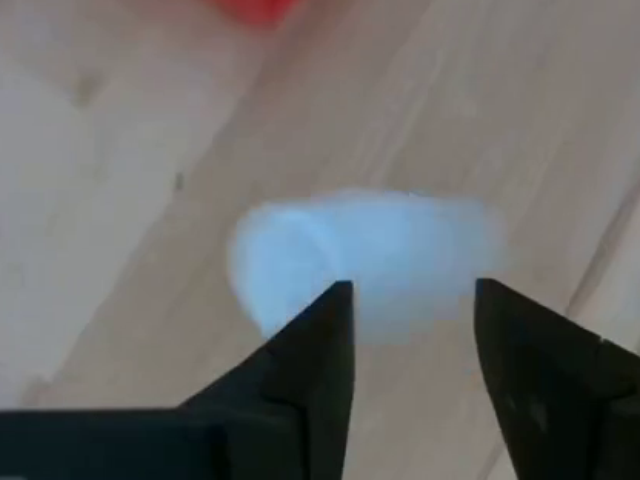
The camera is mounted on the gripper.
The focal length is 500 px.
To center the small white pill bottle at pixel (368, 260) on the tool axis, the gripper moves 1 centimeter left and 5 centimeters down.
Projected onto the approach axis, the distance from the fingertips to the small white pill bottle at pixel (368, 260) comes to 11 centimeters.
